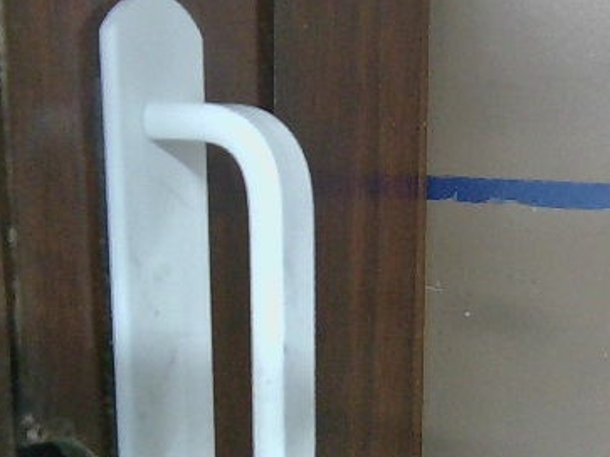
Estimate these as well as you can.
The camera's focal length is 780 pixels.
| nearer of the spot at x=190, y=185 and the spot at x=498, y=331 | the spot at x=190, y=185 |
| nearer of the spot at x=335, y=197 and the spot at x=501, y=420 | the spot at x=335, y=197 |
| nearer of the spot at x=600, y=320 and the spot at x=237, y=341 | the spot at x=237, y=341 |
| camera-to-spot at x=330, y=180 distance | 233 mm |
